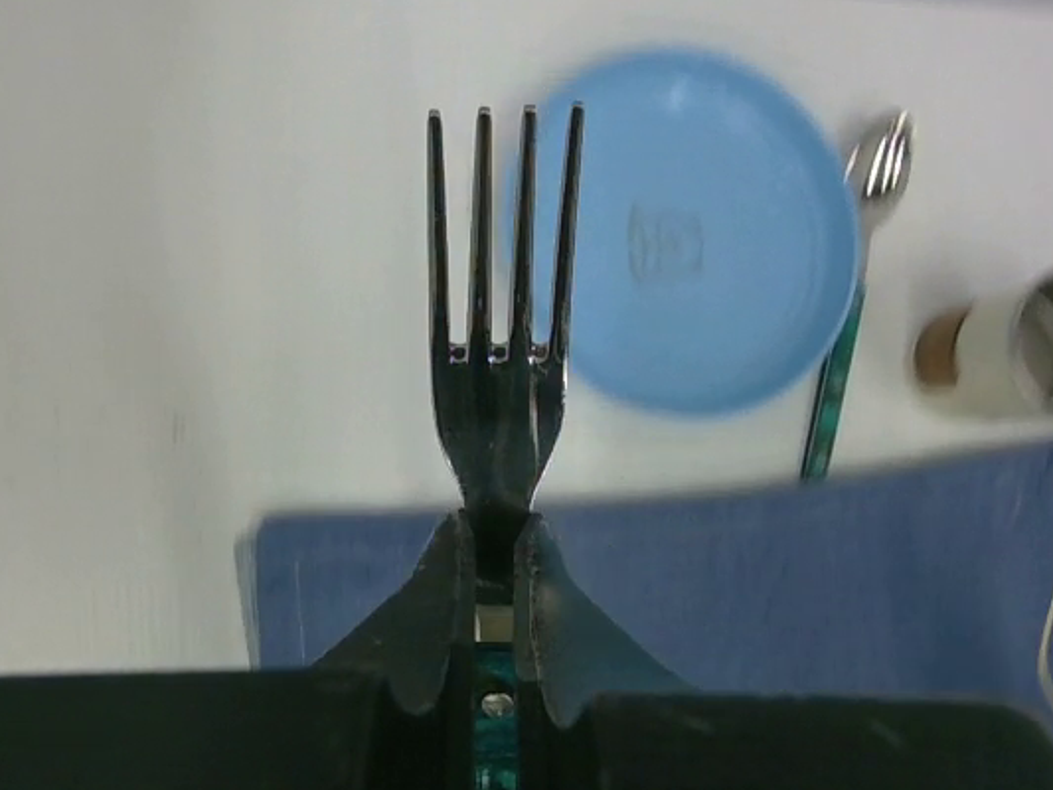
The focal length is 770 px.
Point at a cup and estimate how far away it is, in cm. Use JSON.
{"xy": [1036, 344], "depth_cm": 40.9}
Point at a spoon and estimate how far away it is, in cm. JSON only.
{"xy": [838, 372], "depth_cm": 42.4}
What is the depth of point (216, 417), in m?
0.372
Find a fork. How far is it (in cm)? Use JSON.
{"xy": [498, 413], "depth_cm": 13.2}
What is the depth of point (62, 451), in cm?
36.1
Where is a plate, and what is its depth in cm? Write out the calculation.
Position in the image: (720, 259)
Opposite edges: (698, 52), (698, 413)
Apparent size = 413 - 52 = 361 px
Actual size: about 19.9 cm
Distance = focal length * actual size / apparent size = 770 * 19.9 / 361 = 42.4 cm
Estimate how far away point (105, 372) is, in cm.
36.5
